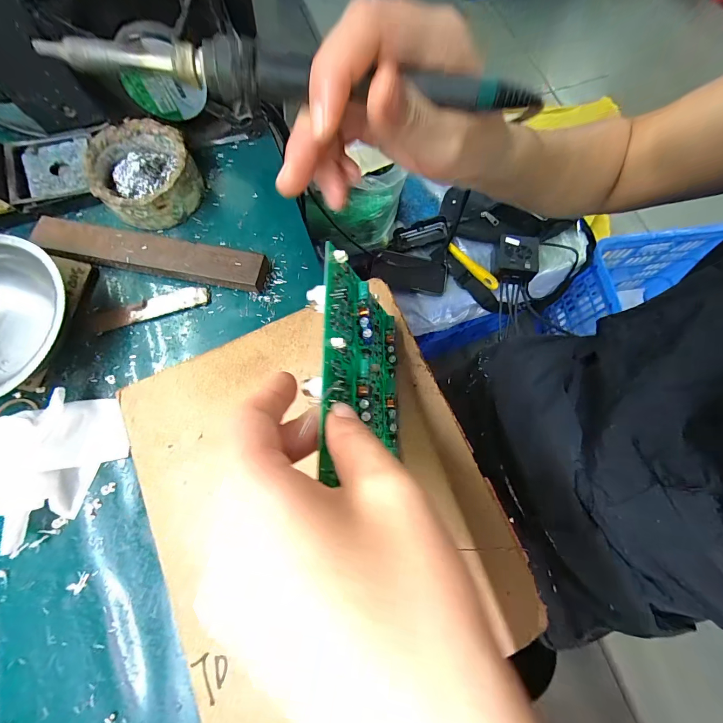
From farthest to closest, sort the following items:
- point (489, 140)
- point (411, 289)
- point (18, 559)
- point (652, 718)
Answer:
point (652, 718) > point (411, 289) > point (18, 559) > point (489, 140)

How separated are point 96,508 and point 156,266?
18.7 centimetres

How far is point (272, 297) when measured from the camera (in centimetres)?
28.2

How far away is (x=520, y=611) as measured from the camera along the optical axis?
208 millimetres

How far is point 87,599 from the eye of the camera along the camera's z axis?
22.4 cm

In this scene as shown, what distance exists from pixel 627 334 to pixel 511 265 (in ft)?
1.388

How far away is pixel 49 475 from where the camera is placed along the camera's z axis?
23.5cm

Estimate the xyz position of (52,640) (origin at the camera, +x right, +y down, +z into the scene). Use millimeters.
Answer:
(-201, 181, 219)

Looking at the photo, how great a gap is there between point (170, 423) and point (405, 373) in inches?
6.78

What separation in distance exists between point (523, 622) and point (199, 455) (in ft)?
0.759

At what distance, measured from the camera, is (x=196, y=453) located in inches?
9.13

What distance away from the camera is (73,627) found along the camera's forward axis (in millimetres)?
220

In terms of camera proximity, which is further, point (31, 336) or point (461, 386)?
point (461, 386)

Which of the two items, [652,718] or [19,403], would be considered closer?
[19,403]

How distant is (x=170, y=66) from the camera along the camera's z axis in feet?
0.430

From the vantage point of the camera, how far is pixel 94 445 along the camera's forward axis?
0.810 feet

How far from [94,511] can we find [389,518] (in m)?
0.257

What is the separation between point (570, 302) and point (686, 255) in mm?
360

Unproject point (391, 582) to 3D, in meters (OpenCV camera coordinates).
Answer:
(0.007, 0.049, 0.075)

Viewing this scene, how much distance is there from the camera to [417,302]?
666mm

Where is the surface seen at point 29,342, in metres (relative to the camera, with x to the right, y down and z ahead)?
(-0.266, -0.015, 0.271)

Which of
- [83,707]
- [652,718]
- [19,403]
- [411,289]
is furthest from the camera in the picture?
[652,718]

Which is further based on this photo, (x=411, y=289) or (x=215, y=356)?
(x=411, y=289)
